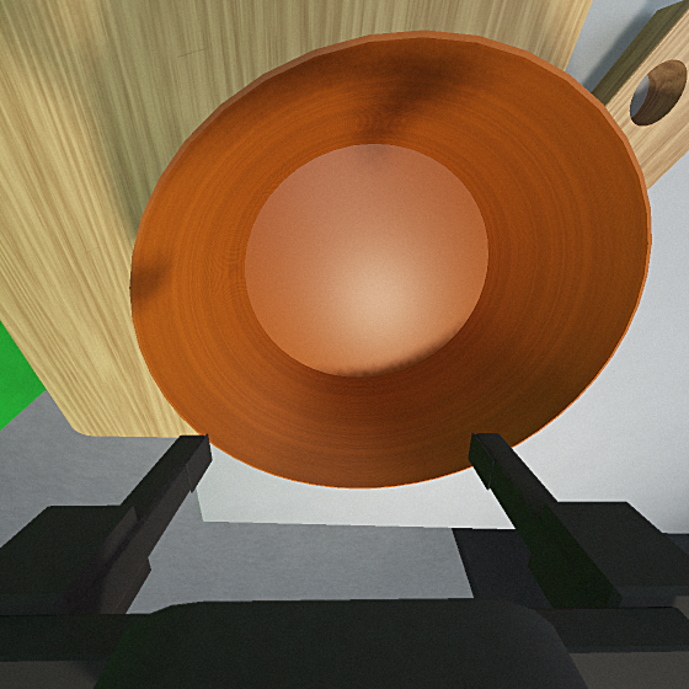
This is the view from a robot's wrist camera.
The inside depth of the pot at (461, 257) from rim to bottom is 89 mm.
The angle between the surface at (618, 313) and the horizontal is 81°.
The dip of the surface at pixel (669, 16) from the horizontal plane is 90°.
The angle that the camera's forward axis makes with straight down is 35°.
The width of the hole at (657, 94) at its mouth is 25 mm.
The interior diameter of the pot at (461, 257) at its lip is 223 mm.
